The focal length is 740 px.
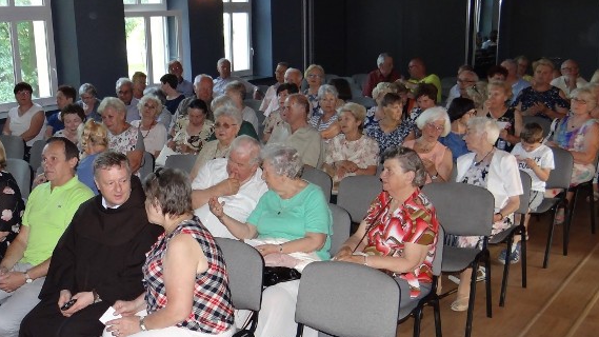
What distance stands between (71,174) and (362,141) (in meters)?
2.50

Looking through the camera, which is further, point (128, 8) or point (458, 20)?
point (458, 20)

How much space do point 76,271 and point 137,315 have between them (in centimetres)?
50

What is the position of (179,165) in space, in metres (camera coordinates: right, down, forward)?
(-0.96, -0.02, 5.87)

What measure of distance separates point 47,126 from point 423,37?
783cm

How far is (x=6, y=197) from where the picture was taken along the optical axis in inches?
166

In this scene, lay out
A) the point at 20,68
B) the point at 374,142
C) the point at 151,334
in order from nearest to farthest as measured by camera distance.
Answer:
the point at 151,334 → the point at 374,142 → the point at 20,68

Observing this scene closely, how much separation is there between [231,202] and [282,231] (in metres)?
0.51

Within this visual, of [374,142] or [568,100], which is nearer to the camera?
[374,142]

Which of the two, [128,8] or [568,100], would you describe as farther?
[128,8]

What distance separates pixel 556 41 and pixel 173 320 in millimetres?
11133

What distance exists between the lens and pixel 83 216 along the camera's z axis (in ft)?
12.2

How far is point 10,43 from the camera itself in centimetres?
937

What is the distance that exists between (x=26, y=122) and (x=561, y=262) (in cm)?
569

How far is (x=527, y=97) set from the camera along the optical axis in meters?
8.01

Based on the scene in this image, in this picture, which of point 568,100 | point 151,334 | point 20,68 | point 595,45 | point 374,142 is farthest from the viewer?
point 595,45

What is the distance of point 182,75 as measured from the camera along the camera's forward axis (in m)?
11.0

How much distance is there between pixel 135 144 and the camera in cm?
636

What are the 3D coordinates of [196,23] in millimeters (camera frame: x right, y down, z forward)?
(-1641, -2298, 11751)

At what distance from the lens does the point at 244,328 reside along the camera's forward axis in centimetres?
370

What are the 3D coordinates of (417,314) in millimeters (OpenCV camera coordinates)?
(586, 729, 3734)

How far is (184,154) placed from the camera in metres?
6.07

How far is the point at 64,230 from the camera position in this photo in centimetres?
406
